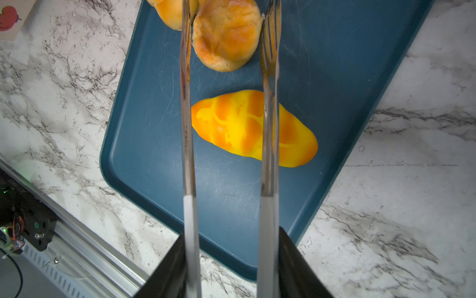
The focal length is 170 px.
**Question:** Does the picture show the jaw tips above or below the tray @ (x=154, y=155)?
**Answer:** Below.

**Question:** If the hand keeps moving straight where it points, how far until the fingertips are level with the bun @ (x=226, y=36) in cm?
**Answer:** ~11.0 cm.

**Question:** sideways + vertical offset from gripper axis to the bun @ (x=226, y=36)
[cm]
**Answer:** Left by 0.7 cm, then up by 10.2 cm.

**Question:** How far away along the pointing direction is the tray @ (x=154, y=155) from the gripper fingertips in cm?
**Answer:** ~12.8 cm.

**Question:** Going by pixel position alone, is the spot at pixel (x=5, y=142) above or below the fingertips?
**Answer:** Above.

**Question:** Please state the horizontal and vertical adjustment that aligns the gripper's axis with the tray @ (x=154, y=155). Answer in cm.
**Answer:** Left by 10.5 cm, then down by 2.3 cm.

